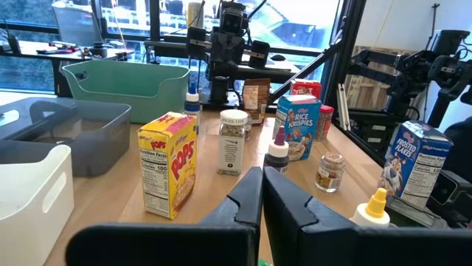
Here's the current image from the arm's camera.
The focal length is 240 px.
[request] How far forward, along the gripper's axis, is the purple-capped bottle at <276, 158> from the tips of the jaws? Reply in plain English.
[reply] The approach-axis offset between the TCP and the purple-capped bottle at <276, 158> is 201 mm.
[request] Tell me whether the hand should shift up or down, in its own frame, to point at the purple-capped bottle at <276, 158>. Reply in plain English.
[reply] For pointing at the purple-capped bottle at <276, 158>, the required vertical shift in the gripper's frame is down.
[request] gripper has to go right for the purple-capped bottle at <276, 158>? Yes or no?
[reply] Yes
